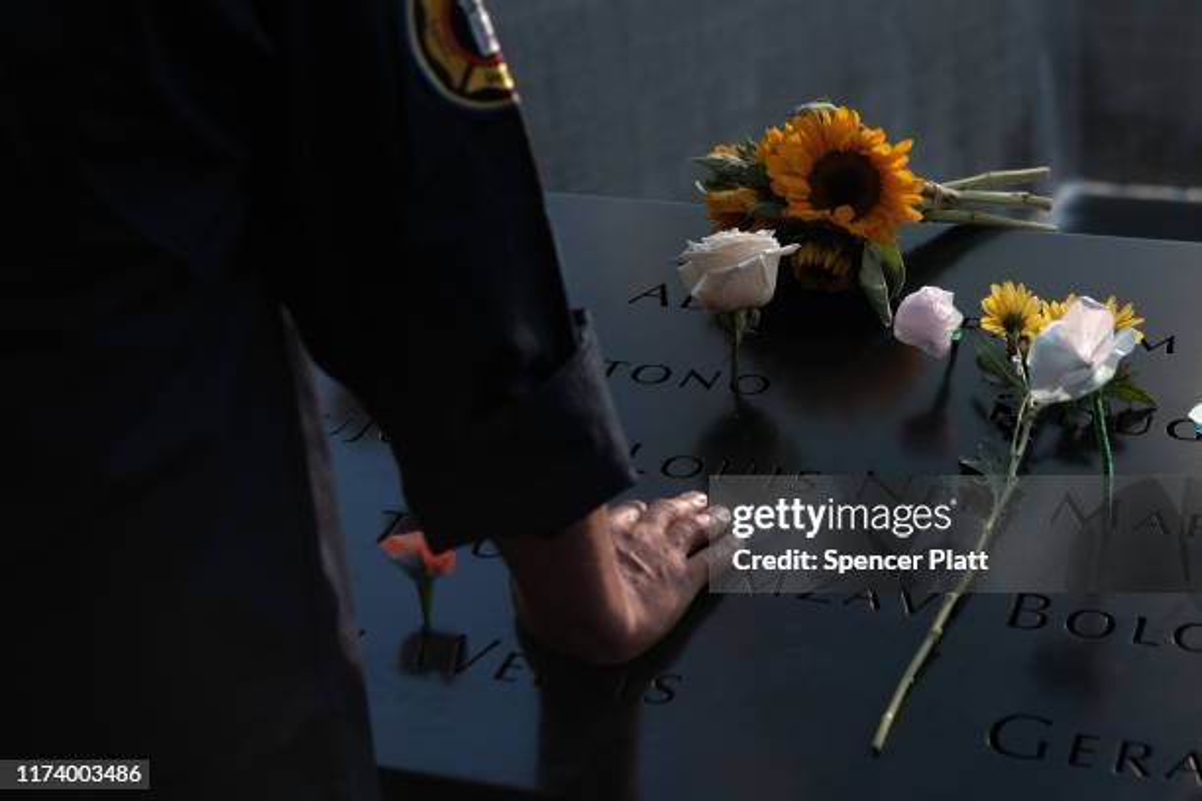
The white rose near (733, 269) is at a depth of 5.5 feet.
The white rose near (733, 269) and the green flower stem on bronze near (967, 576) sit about 1.0 feet from each other.
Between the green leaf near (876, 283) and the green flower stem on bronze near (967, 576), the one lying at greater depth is the green leaf.
